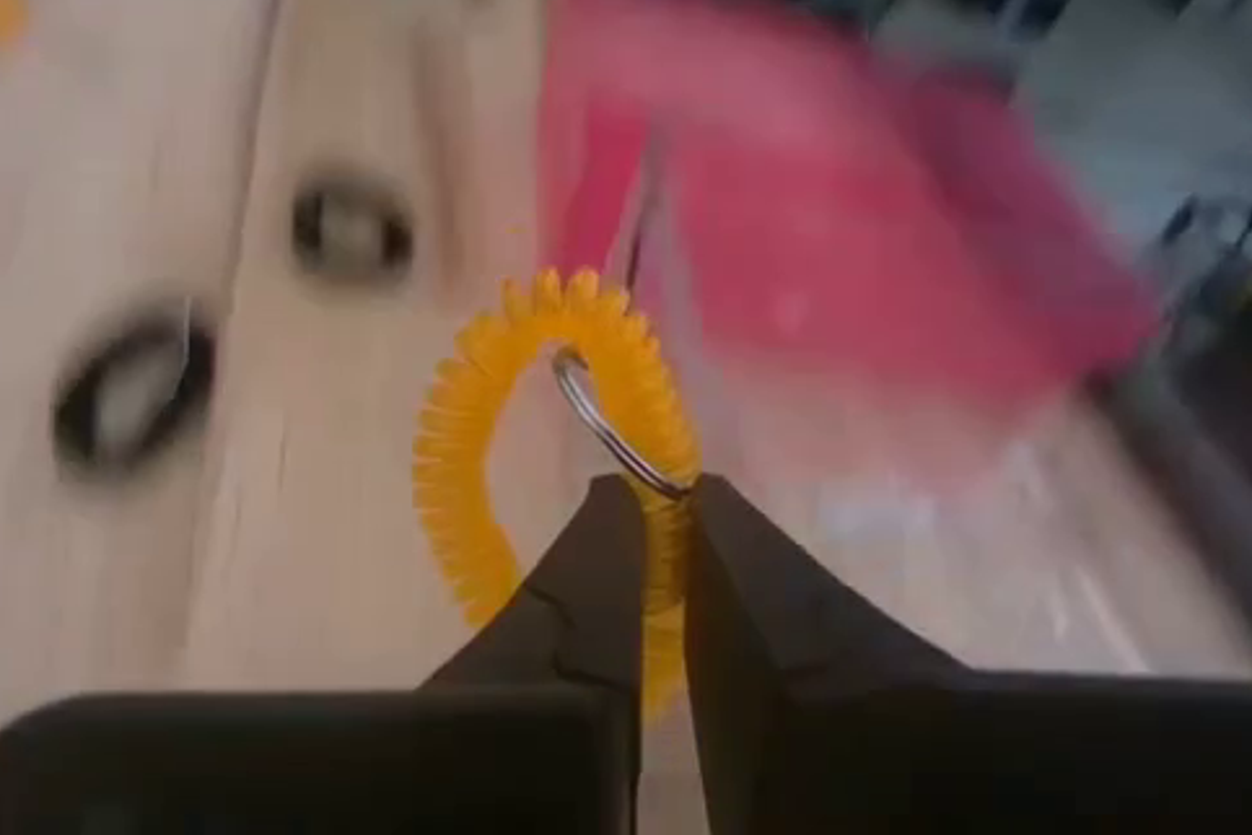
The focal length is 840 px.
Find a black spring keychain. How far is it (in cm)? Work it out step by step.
Position in the image: (167, 341)
Endpoints: (60, 457), (209, 332)
Span in the image = sqrt((209 - 60)**2 + (457 - 332)**2) = 194 px
True span ~ 5.7 cm
Distance from the camera = focal length * true span / span in the image = 840 * 5.7 / 194 = 24.7 cm
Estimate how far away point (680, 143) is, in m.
0.445
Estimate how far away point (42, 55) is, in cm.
32.9
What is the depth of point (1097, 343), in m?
0.342
